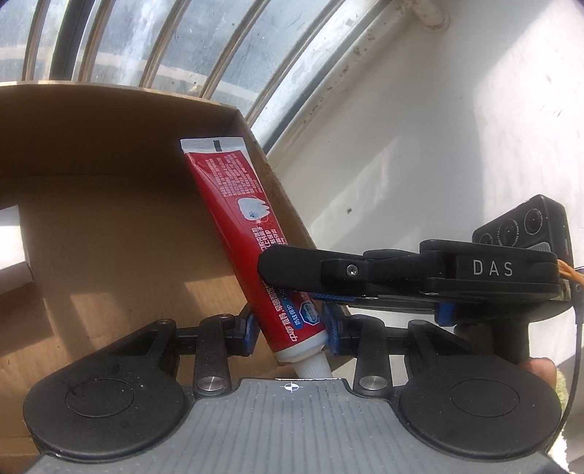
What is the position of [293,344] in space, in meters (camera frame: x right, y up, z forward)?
(0.000, -0.042, 0.119)

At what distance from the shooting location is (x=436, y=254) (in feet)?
0.336

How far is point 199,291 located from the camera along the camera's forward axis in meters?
0.245

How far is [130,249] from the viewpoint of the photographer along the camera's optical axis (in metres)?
0.223

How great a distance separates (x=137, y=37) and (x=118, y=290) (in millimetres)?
419

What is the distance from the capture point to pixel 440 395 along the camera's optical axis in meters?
0.055

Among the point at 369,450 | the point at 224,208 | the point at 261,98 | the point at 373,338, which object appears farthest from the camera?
the point at 261,98

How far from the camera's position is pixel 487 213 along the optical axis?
0.502 meters

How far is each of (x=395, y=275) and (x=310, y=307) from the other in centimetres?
4.1

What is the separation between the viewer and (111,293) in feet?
0.627

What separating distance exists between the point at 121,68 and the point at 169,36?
0.326ft

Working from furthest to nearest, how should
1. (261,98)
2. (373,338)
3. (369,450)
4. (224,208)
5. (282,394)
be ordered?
(261,98), (224,208), (373,338), (282,394), (369,450)

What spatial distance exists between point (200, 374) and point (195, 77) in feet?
1.731

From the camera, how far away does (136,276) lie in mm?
214

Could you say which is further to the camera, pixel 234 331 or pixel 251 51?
pixel 251 51

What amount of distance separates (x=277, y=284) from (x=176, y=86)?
48.8 cm

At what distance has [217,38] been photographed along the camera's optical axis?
0.386 m

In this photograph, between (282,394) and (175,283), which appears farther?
(175,283)

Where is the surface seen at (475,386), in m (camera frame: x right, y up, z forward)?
(0.048, -0.036, 0.055)

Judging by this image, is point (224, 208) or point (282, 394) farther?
point (224, 208)

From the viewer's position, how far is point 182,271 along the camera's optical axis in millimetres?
246

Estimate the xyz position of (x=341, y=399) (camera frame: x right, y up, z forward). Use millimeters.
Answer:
(12, -38, 63)

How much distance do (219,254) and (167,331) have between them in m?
0.197
